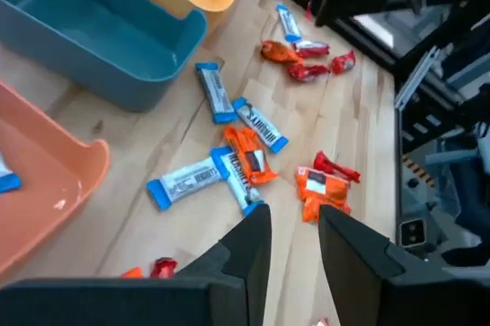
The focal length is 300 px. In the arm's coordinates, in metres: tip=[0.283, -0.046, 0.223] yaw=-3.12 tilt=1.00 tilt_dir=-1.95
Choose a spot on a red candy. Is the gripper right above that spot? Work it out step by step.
Red candy: at (304, 73)
Spot straight below the gripper: (157, 291)
Gap right in the picture ≈ 0.174 m
Gap up in the picture ≈ 0.359 m
Picture right, in the arm's axes = (cos(yaw), sin(yaw)) = (cos(-3.12), sin(-3.12)) = (-1.000, -0.022)
Picture up, in the arm's axes = (-sin(yaw), cos(yaw)) = (0.022, -1.000)
Move = gap right × picture right + gap up × picture up = 0.174 × (-1.000, -0.022) + 0.359 × (0.022, -1.000) = (-0.166, -0.363) m
New position = tip + move = (0.283, -0.046) + (-0.166, -0.363) = (0.117, -0.409) m
Length of the move = √((-0.166)² + (-0.363)²) = 0.399 m
Lined up (within 0.02 m)? 0.399 ≥ 0.02, so no
